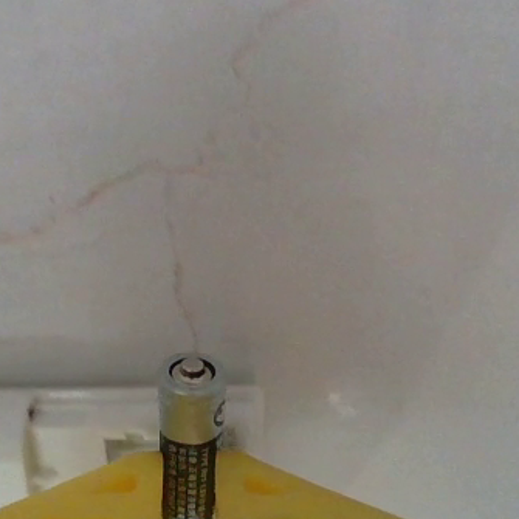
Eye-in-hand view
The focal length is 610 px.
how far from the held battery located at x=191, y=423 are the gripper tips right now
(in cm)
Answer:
1.6 cm
